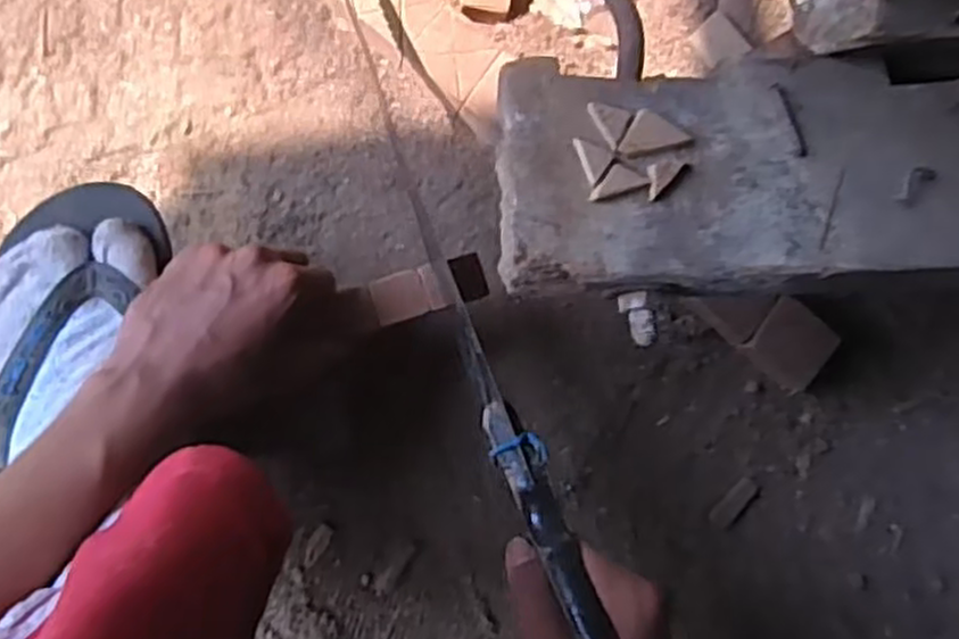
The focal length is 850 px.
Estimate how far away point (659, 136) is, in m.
0.404
